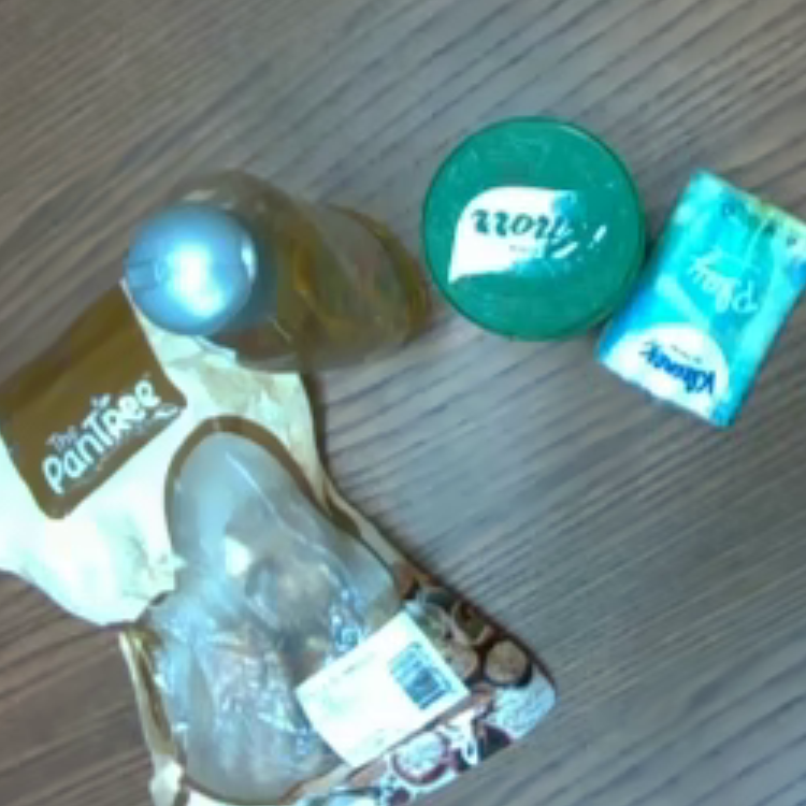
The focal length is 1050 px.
breadth of the green-lidded jar (inches) ... 2.5
